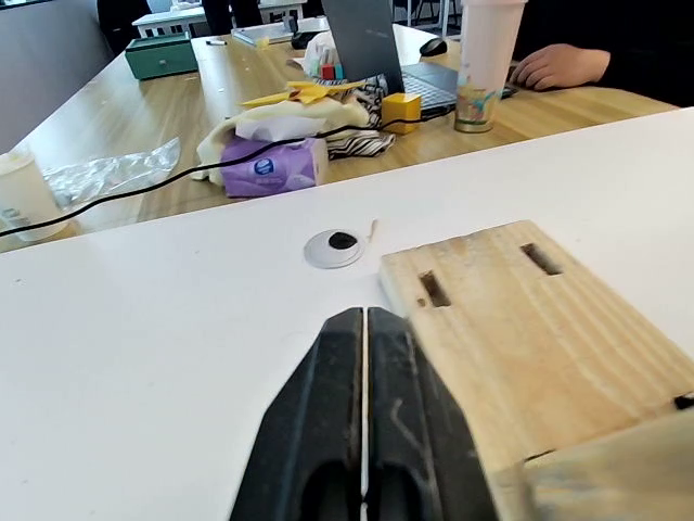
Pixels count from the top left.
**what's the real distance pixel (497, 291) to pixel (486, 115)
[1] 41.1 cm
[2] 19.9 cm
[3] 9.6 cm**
1

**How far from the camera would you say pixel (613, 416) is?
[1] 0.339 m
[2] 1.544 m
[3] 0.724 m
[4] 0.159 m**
4

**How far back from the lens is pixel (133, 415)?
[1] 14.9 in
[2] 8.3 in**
2

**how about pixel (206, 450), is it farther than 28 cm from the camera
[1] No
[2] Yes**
1

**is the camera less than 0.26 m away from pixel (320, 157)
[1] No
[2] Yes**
1

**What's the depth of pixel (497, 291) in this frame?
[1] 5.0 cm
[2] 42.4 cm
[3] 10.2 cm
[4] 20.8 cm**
4

